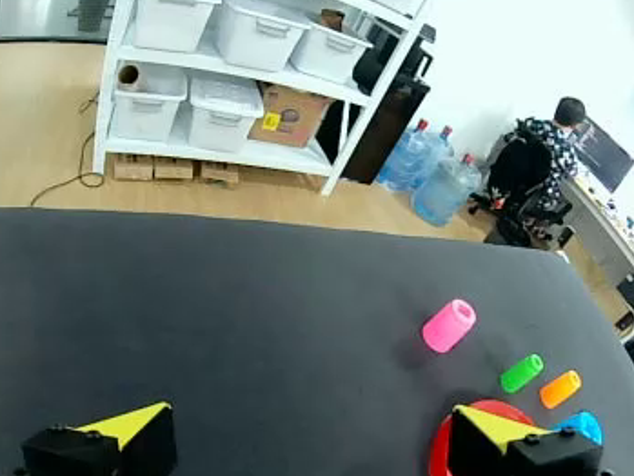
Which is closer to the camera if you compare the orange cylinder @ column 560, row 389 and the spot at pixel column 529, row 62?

the orange cylinder @ column 560, row 389

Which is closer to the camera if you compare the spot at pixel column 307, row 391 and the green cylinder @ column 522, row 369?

the spot at pixel column 307, row 391

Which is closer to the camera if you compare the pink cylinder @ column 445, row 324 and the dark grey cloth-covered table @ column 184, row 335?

the dark grey cloth-covered table

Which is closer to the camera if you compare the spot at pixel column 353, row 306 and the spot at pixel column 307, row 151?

the spot at pixel column 353, row 306

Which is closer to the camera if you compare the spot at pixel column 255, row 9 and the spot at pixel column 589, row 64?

the spot at pixel column 255, row 9

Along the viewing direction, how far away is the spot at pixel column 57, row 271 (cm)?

approx. 26.8 cm

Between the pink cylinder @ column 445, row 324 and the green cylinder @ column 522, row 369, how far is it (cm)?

approx. 12.3 cm

